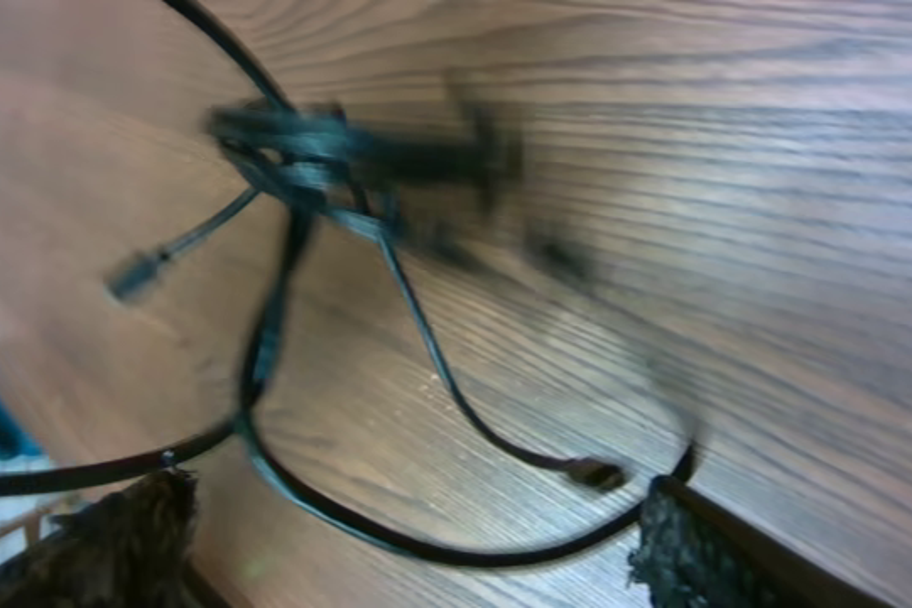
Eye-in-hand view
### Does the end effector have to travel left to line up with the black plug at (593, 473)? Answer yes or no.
no

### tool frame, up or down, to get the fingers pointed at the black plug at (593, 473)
down

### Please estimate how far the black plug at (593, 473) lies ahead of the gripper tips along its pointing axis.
5.6 inches

